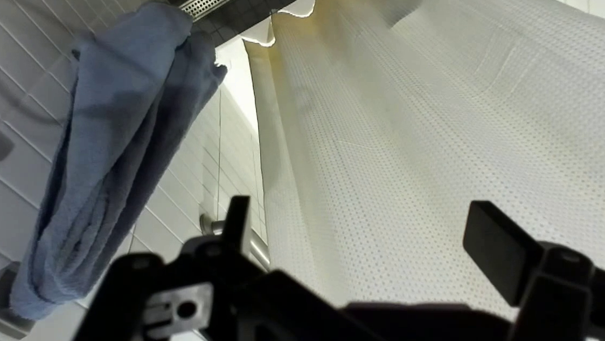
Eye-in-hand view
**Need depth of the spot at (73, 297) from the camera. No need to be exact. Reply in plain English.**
The spot at (73, 297) appears at a camera distance of 34 cm.

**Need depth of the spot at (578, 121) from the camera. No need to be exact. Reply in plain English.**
The spot at (578, 121) appears at a camera distance of 55 cm.

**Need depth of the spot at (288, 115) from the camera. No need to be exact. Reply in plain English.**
The spot at (288, 115) appears at a camera distance of 87 cm.

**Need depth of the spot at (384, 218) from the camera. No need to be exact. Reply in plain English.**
The spot at (384, 218) appears at a camera distance of 56 cm.

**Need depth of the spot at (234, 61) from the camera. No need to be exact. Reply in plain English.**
The spot at (234, 61) appears at a camera distance of 152 cm.

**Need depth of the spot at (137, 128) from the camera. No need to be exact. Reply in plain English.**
The spot at (137, 128) appears at a camera distance of 53 cm.

